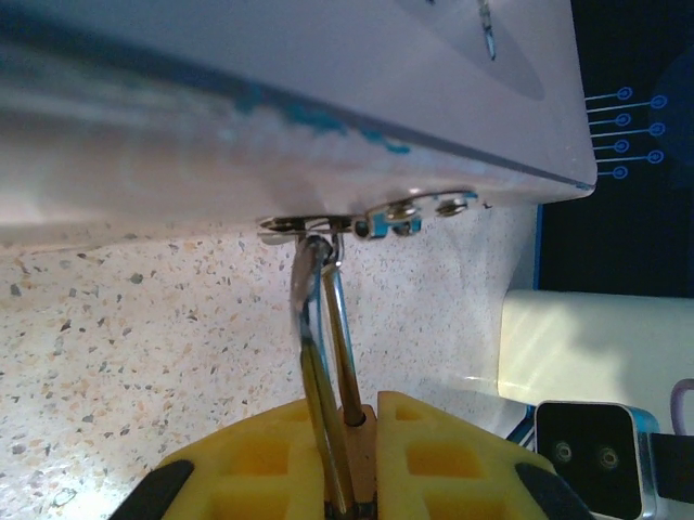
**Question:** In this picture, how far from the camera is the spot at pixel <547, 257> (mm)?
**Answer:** 626 mm

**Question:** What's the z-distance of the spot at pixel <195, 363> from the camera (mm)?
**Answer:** 147 mm

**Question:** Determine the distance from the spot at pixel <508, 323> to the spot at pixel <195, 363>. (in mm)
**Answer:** 371 mm

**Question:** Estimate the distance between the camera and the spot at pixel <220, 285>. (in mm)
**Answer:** 155 mm

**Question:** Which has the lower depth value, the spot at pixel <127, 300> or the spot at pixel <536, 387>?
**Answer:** the spot at pixel <127, 300>

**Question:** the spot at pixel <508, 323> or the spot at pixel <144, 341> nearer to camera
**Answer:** the spot at pixel <144, 341>

